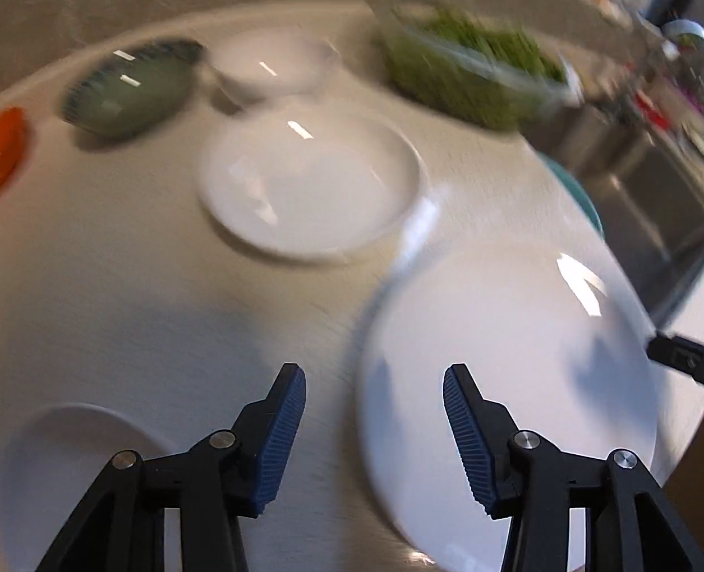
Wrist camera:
The nearer to the camera, of the small white bowl near (272, 67) and the white deep plate near (312, 184), is the white deep plate.
The nearer to the camera, of the spot at pixel (246, 148) and the large white plate near (508, 392), is the large white plate near (508, 392).
The nearer to the camera, of the spot at pixel (478, 520) and the green patterned bowl near (127, 89), is the spot at pixel (478, 520).
The nearer to the camera, of the spot at pixel (302, 518) and the spot at pixel (248, 459), is the spot at pixel (248, 459).
Looking through the camera, the spot at pixel (461, 194) is about 24.9 centimetres away.
From the viewpoint of this photo, the spot at pixel (610, 266) is 24.1 centimetres away.
The distance from the camera to the spot at pixel (477, 231) is 23.3 centimetres.
